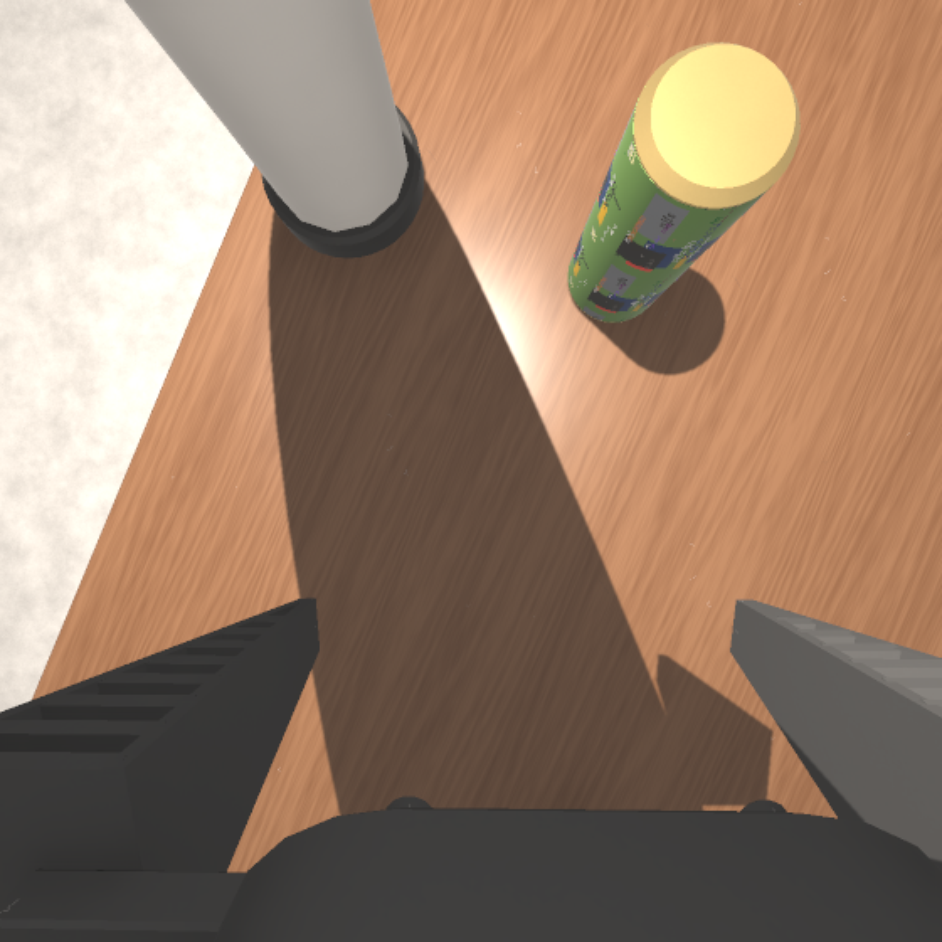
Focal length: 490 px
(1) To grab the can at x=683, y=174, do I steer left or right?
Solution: right
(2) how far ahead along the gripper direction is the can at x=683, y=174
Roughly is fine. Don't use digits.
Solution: seven centimetres
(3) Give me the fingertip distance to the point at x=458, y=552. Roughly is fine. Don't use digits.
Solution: eighteen centimetres
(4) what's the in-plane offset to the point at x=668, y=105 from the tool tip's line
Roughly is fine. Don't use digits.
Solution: right by five centimetres; up by fourteen centimetres
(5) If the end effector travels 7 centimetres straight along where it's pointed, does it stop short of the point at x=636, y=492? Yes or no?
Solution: yes
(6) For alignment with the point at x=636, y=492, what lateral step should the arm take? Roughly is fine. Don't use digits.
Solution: right by eight centimetres
